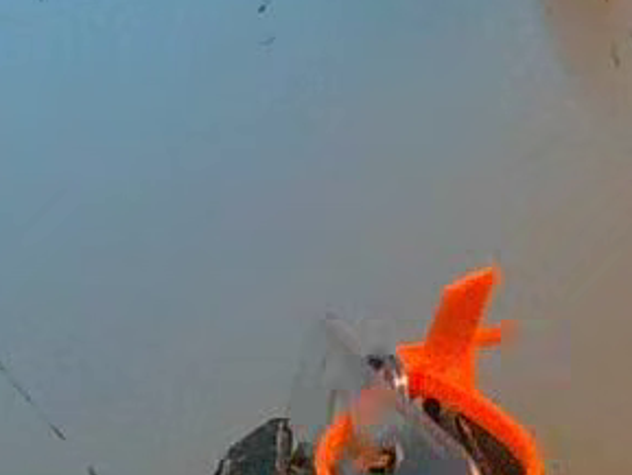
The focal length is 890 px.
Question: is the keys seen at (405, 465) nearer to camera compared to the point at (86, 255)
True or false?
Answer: true

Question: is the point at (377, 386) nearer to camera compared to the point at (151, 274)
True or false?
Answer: true

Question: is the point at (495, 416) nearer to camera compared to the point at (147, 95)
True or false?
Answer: true

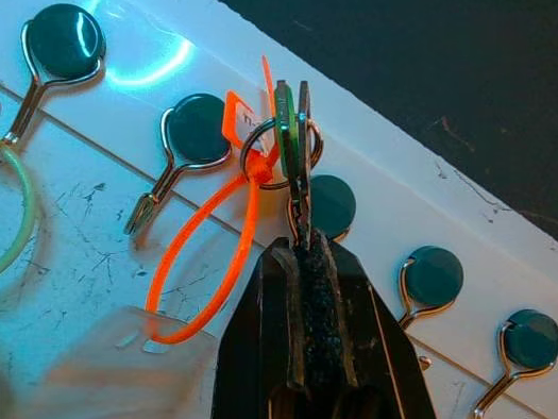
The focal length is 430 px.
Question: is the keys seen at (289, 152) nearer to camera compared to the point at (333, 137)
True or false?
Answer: true

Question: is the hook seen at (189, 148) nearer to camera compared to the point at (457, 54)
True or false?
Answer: true

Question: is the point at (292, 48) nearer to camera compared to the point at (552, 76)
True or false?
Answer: true

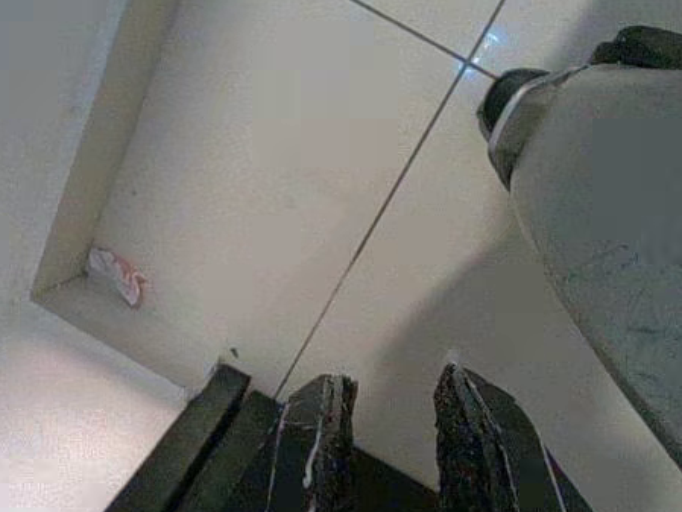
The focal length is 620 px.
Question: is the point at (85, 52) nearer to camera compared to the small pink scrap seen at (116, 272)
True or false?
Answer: true

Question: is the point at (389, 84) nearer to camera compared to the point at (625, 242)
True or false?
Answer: false

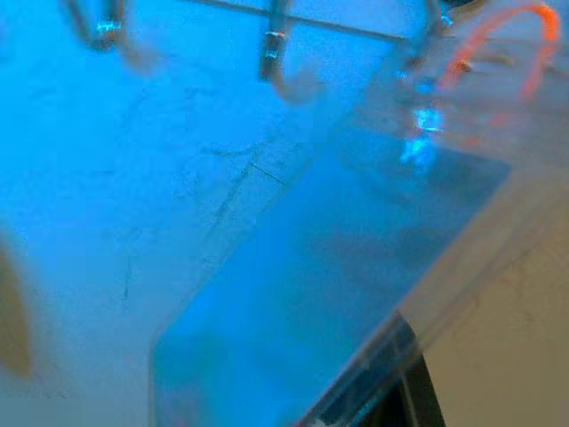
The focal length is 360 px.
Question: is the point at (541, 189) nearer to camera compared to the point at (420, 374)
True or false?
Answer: false

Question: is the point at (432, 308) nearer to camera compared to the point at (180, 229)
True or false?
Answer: true

